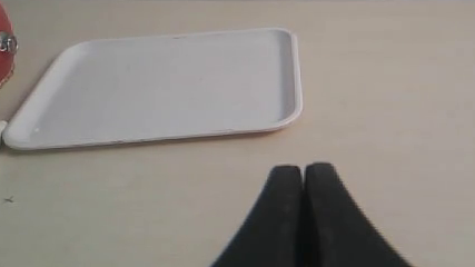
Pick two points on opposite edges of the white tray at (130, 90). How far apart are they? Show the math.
Real size ≈ 26.4 cm
Edges: (29, 97), (299, 77)
Apparent size = sqrt((299 - 29)^2 + (97 - 77)^2) = 271 px
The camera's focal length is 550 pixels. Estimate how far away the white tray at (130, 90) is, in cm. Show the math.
Depth = focal length * real size / apparent size = 550 * 26.4 / 271 = 53.6 cm
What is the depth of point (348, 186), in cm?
41.2
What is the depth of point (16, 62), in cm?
62.7
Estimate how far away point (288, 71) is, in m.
0.558
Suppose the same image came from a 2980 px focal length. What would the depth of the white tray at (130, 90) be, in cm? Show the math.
Depth = focal length * real size / apparent size = 2980 * 26.4 / 271 = 290.3 cm
